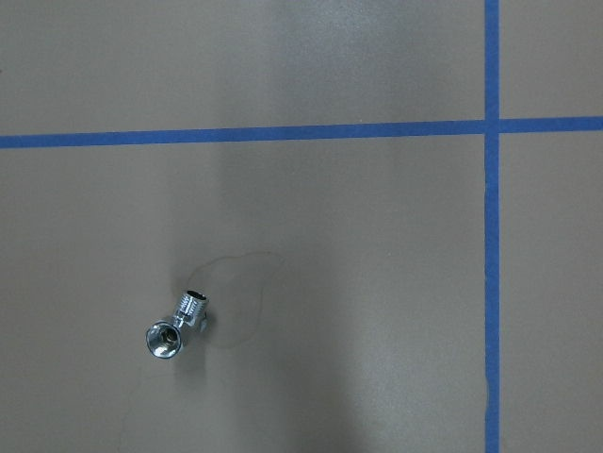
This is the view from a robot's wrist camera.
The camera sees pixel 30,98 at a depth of 35.1 cm.
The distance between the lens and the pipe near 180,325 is 29.8 cm.
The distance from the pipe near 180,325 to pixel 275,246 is 8.9 cm.
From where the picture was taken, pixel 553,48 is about 31.0 cm away.
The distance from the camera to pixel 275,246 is 33.4 cm.
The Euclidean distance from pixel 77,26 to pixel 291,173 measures 20.9 cm.
